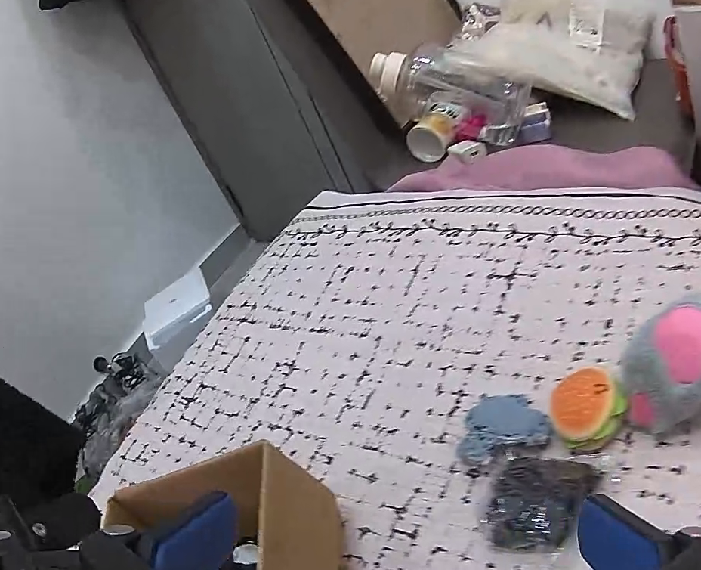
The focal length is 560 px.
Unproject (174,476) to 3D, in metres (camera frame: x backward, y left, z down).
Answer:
(-0.364, 0.125, 0.129)

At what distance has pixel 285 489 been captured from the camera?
0.321 metres

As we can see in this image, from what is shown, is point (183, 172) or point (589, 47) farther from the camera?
point (183, 172)

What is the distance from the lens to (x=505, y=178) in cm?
65.7

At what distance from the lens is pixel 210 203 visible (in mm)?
1735

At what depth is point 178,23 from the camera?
1.350 meters

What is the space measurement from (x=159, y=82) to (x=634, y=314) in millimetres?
1526

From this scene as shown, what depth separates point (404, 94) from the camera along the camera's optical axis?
0.786 meters

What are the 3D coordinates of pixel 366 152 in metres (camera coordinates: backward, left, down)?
(-0.814, -0.021, -0.195)

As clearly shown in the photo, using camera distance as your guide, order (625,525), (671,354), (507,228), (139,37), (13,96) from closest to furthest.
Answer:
(625,525) → (671,354) → (507,228) → (13,96) → (139,37)

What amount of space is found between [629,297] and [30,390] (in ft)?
4.610

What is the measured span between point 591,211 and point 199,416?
435 mm

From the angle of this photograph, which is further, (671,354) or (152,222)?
(152,222)

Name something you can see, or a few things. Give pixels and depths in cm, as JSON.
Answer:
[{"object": "burger-shaped plush", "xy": [588, 409], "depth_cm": 33.2}, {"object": "grey-and-pink plush", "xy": [688, 362], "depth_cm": 28.8}]

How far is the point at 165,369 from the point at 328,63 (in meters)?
0.899

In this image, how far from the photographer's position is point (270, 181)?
1628mm

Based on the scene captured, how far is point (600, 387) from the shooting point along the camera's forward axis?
335 millimetres

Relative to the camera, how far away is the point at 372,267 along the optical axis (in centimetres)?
59.1
